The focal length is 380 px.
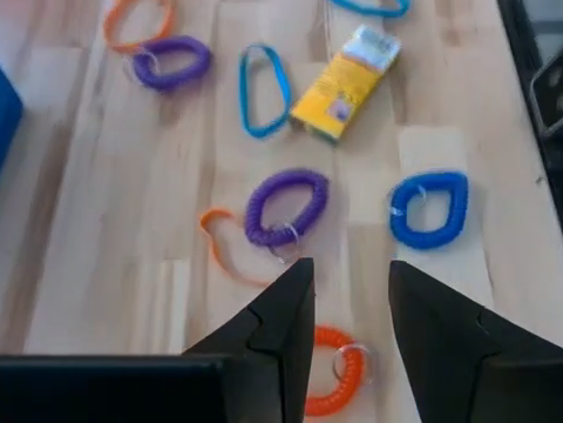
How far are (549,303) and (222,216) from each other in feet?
0.656

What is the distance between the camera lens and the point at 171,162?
0.257 m

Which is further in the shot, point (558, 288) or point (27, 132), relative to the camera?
point (27, 132)

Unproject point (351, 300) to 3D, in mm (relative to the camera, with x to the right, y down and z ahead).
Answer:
(40, 51, 215)

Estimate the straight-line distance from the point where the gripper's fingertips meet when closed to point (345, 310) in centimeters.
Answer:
11.2

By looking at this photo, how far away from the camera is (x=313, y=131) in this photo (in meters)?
0.248

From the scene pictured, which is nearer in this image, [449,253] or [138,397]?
[138,397]

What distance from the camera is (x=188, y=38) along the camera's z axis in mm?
285

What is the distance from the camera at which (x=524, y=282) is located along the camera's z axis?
209 millimetres

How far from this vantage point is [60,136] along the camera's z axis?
27.1 centimetres

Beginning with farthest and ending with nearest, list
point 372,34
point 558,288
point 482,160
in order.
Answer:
point 372,34, point 482,160, point 558,288

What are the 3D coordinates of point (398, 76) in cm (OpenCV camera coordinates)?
(8.5, -9.7, 26.8)

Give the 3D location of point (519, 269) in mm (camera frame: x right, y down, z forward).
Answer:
(141, 34, 212)

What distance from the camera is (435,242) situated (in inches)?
8.47

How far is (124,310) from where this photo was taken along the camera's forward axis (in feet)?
0.734

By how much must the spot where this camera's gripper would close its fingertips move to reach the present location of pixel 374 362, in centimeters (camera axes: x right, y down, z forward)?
(3.1, 6.2, 9.4)

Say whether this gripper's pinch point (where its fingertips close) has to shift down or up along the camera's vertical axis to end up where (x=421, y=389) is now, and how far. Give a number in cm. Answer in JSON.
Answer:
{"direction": "down", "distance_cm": 1.8}

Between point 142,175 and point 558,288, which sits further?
point 142,175

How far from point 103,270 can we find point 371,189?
6.66 inches

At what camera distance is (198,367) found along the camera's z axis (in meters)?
0.036

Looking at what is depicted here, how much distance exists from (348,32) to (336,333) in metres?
0.220

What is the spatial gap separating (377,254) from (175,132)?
157 mm

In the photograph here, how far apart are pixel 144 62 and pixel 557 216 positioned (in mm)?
297

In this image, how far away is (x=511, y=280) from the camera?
8.29 inches

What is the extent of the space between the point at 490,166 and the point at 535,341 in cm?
20.9

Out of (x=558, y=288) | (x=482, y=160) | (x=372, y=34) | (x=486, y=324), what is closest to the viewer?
(x=486, y=324)

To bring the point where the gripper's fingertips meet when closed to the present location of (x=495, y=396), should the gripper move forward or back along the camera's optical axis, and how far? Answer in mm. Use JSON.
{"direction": "back", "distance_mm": 57}
